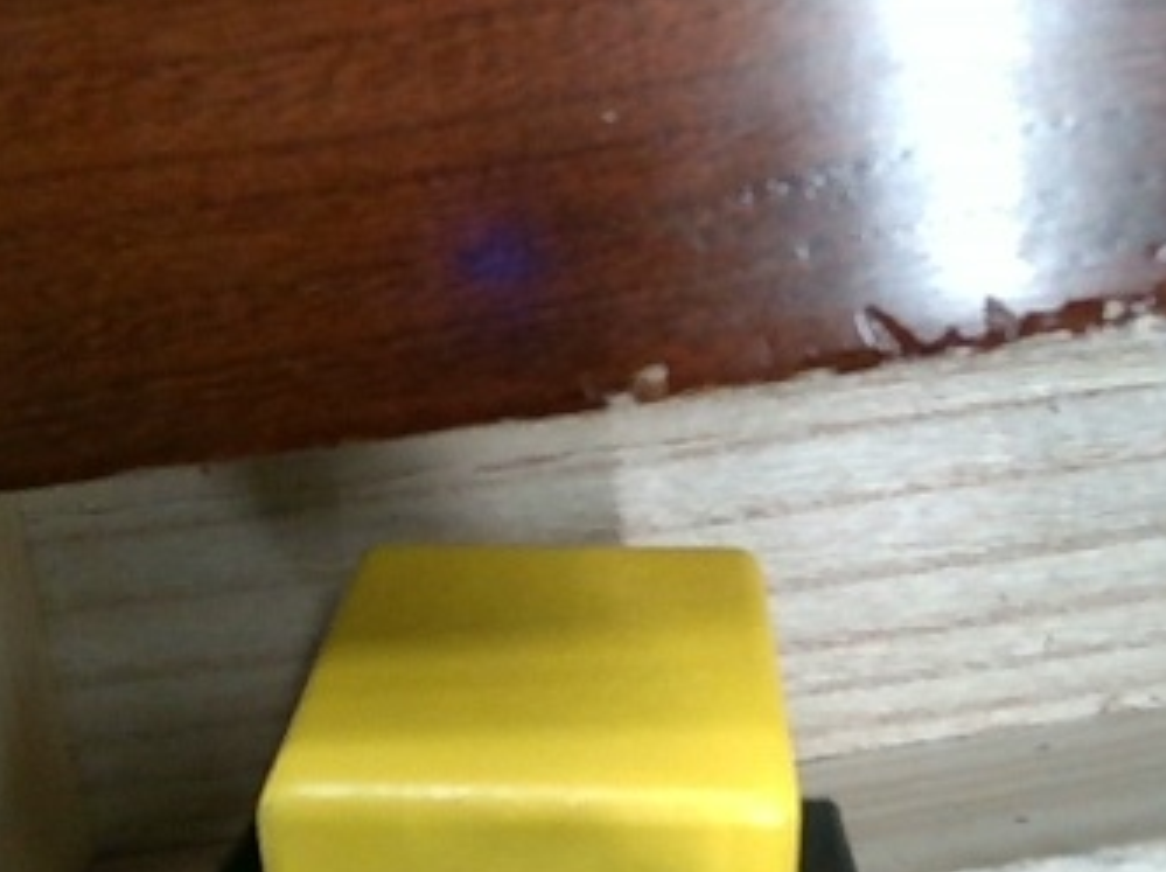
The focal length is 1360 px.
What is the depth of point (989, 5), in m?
0.120
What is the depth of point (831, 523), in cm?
21.7
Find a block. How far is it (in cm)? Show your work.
Pixel: (526, 803)
Opposite edges: (267, 866), (796, 866)
Size in the image = 796 - 267 = 529 px
Actual size ≈ 5.1 cm
Distance from the camera = focal length * actual size / size in the image = 1360 * 5.1 / 529 = 13.1 cm
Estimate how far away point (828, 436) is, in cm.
21.5
